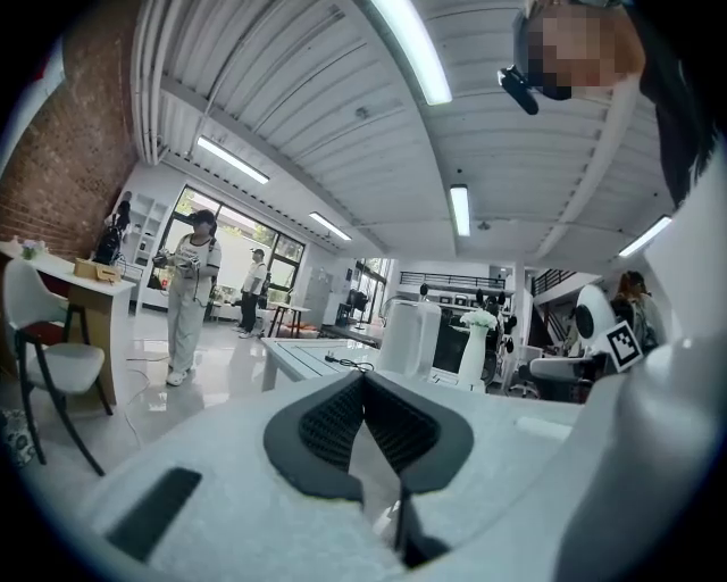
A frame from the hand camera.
Of the spot at (316, 279) and the spot at (409, 283), the more distant from the viewpoint is the spot at (409, 283).
Between the spot at (277, 207) and the spot at (244, 366), the one more in the foreground is the spot at (244, 366).
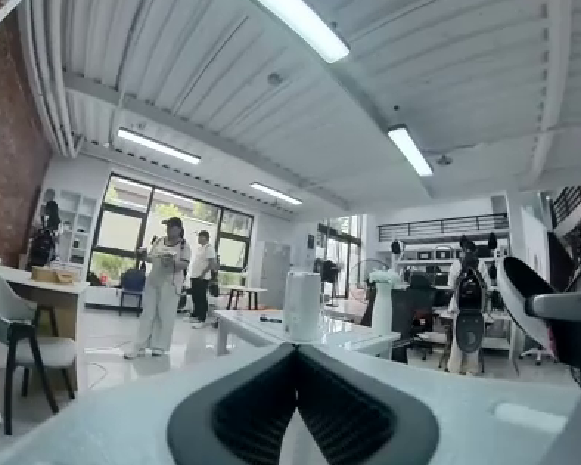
Of the spot at (270, 136) and the spot at (410, 101), the more distant from the viewpoint is the spot at (270, 136).
Between the spot at (428, 185) and the spot at (205, 185), the one more in the foreground is the spot at (428, 185).
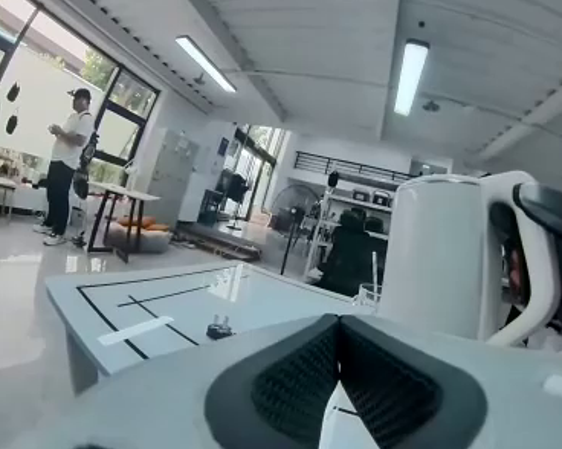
Of the spot at (203, 37) and the spot at (158, 208), the more distant from the viewpoint is the spot at (158, 208).
Between the spot at (292, 61) and the spot at (179, 167), the one more in the foreground is the spot at (292, 61).
